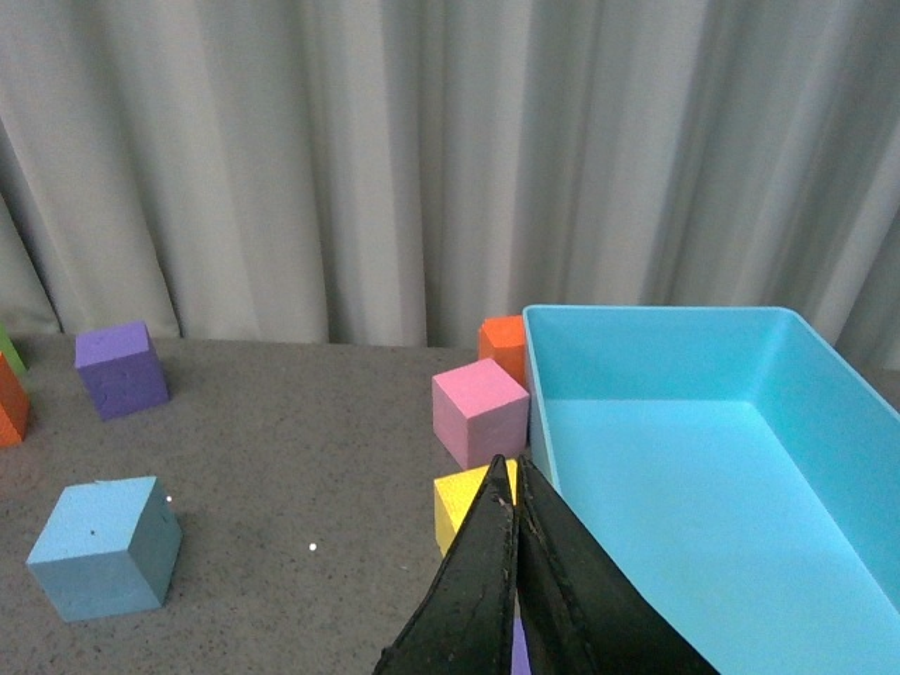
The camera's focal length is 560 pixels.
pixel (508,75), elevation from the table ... 273 millimeters
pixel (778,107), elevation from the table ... 248 millimeters
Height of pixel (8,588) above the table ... 0 millimeters
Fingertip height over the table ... 267 millimeters
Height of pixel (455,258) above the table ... 82 millimeters
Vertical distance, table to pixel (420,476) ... 0 millimeters
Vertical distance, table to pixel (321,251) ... 95 millimeters
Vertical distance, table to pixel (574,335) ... 72 millimeters
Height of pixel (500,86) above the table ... 264 millimeters
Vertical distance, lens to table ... 340 millimeters
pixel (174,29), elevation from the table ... 311 millimeters
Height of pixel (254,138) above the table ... 222 millimeters
